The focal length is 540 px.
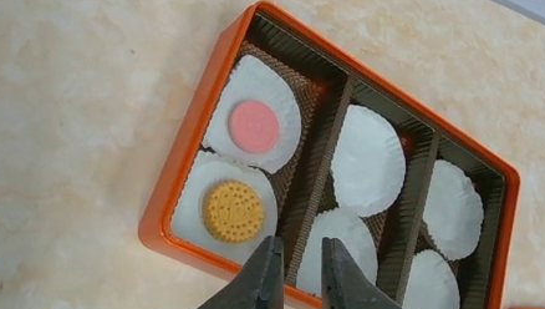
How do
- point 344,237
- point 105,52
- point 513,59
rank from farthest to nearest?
point 513,59 → point 344,237 → point 105,52

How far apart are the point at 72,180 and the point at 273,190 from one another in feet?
0.500

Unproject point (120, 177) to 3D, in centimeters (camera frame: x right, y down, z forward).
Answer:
(-11.0, 1.7, 39.5)

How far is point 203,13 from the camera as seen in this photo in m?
0.457

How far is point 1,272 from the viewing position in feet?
1.137

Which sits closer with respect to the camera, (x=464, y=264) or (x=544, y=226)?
(x=464, y=264)

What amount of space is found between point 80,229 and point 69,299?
47 mm

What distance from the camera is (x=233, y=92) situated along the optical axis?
0.443 metres

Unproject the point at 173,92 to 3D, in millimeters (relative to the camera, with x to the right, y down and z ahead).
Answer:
(-77, -48, 429)

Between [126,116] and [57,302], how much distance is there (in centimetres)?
13.9

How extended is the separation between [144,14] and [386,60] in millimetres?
246

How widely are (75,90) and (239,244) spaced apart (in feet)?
0.542

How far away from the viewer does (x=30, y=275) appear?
1.161 feet

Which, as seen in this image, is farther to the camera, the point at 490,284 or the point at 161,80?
the point at 490,284

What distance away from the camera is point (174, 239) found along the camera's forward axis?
34.9cm

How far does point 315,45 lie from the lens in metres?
0.447

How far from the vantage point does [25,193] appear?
0.363m

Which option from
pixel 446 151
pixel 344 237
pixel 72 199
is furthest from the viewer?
pixel 446 151

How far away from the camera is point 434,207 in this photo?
0.516m

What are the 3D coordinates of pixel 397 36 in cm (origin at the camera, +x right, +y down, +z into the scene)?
(13.2, -12.3, 56.3)

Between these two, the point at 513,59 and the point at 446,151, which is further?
the point at 513,59

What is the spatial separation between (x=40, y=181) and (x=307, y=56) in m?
0.229

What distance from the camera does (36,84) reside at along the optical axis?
1.250ft
